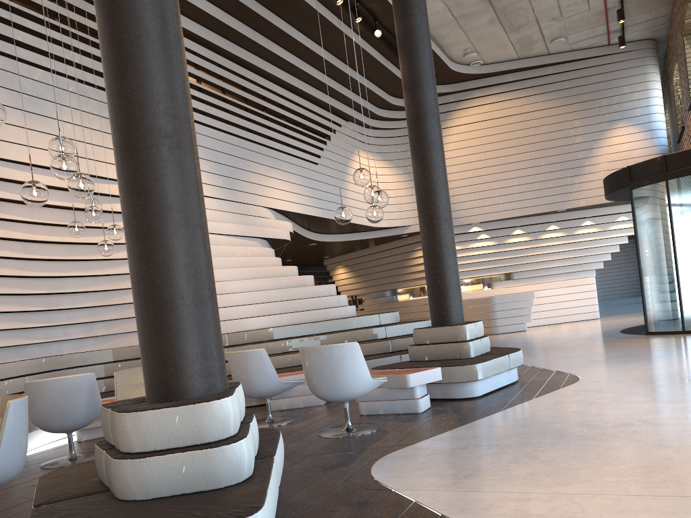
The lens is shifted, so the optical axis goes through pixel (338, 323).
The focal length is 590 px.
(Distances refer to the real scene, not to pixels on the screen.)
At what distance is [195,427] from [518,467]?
6.30ft

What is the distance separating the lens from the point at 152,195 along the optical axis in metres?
2.58

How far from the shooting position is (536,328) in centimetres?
1467

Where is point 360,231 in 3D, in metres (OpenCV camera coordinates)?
(0.54, -2.24, 14.45)

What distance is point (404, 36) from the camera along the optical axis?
6.53 metres

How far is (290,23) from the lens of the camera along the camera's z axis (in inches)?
382

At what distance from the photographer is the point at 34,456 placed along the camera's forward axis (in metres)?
5.67

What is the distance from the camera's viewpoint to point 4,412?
3196mm

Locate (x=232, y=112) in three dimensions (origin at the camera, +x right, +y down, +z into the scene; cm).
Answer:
(-167, -332, 938)

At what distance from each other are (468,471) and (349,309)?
219 inches

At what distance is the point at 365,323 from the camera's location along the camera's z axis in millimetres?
8475

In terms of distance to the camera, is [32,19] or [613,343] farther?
[613,343]

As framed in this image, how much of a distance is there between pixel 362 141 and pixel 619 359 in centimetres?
860

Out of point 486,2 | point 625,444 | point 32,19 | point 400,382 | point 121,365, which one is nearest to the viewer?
point 625,444

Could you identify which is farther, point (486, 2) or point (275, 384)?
point (486, 2)

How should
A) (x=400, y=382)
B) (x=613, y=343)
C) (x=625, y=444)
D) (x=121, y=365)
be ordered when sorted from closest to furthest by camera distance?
(x=625, y=444), (x=400, y=382), (x=121, y=365), (x=613, y=343)

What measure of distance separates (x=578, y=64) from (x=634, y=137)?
2.08 metres

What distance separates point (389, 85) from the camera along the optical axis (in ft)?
42.5

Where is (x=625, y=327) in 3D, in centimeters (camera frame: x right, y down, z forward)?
(564, 8, 1170)

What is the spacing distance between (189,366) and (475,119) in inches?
513

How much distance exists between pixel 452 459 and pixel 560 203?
11.5 m

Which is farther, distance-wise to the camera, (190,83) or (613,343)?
(613,343)

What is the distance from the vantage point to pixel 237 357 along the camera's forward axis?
5663 millimetres
